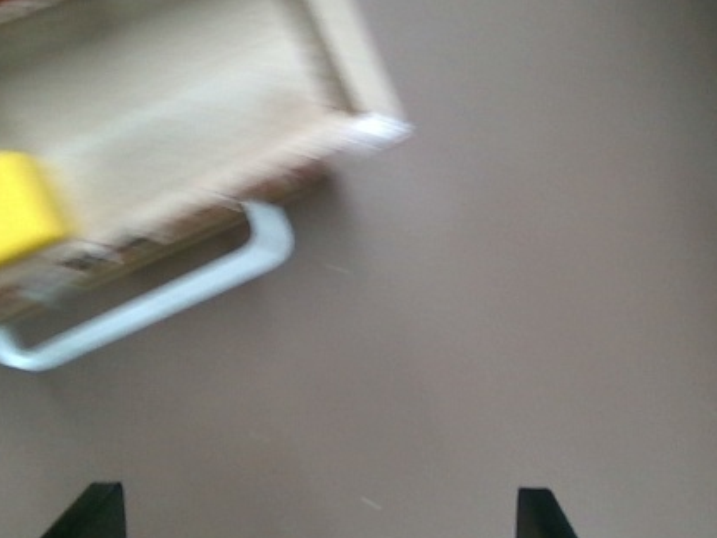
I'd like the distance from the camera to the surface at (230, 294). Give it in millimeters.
About 520 mm.
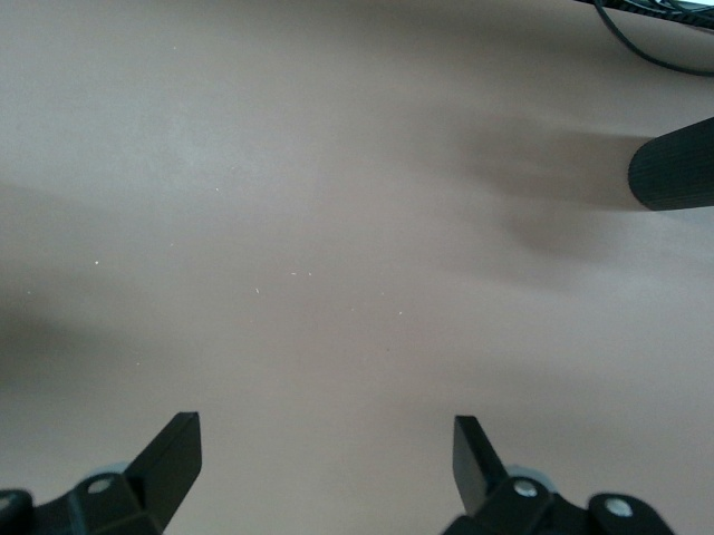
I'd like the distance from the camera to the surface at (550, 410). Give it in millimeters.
About 585 mm.
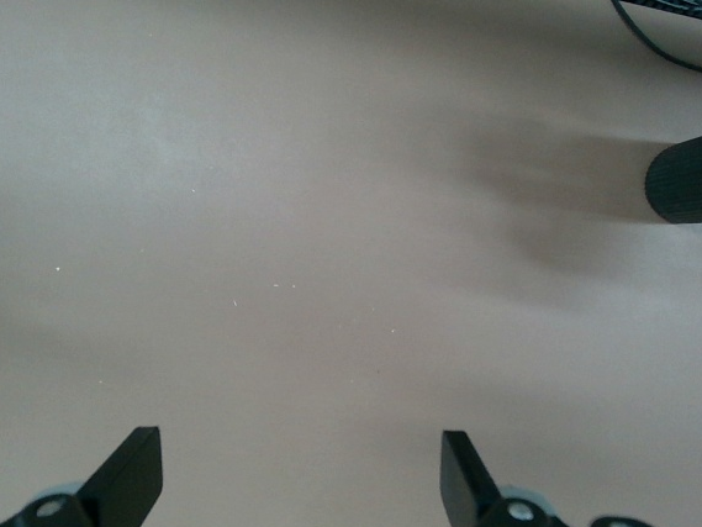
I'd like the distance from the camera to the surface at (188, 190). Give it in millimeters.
About 564 mm.
